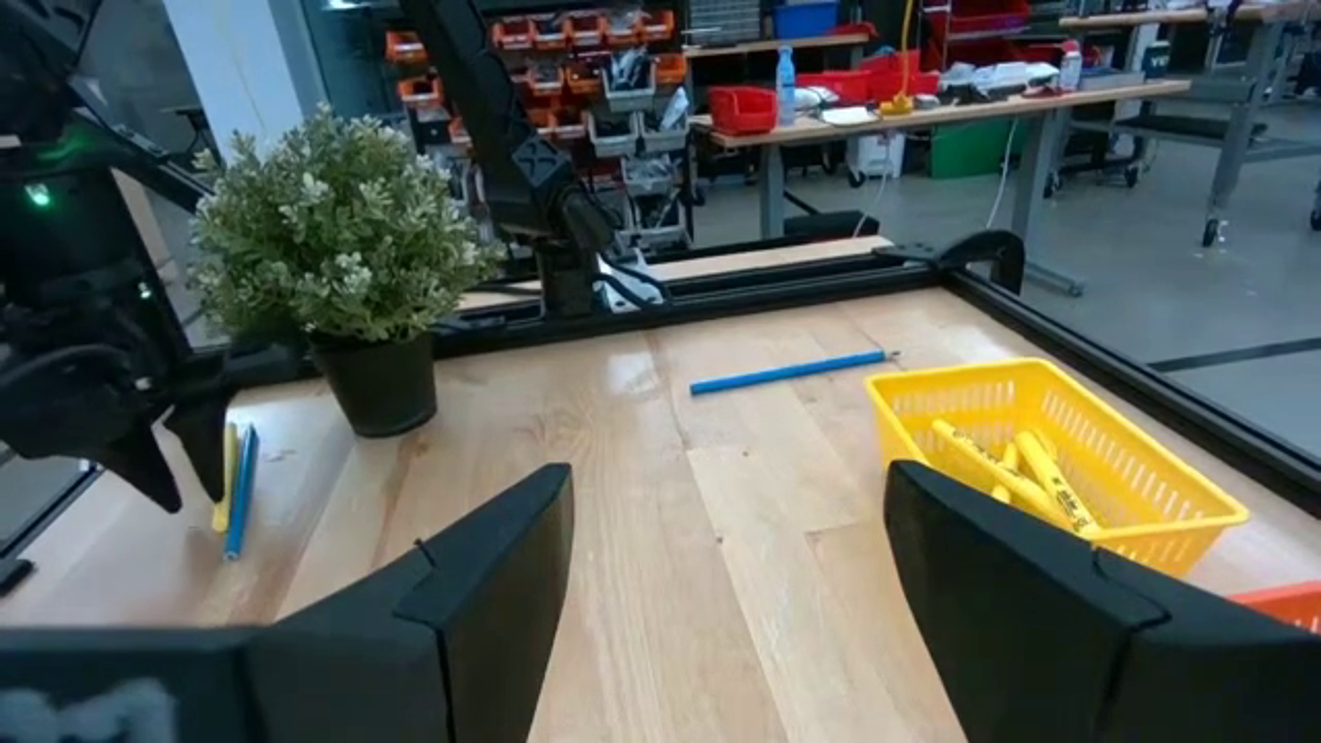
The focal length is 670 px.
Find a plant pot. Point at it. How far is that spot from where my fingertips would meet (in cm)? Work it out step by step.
Where the fingertips would meet: pixel (728, 486), depth ≈ 10.9 cm
Plant pot: pixel (378, 372), depth ≈ 45.7 cm
Ahead = object depth - fingertip depth = 45.7 - 10.9 = 34.8 cm
Right of the fingertips ≈ -20.7 cm
Down from the fingertips ≈ -1.9 cm
Total distance = √(ahead² + right² + down²) = √(34.8² + (-20.7)² + (-1.9)²) = 40.5 cm
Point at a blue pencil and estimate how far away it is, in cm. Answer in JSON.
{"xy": [870, 358], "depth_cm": 53.8}
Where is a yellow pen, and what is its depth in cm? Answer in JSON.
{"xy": [1039, 461], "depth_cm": 36.0}
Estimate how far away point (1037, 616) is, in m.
0.068
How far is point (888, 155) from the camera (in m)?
4.893
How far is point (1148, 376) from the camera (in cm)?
45.0
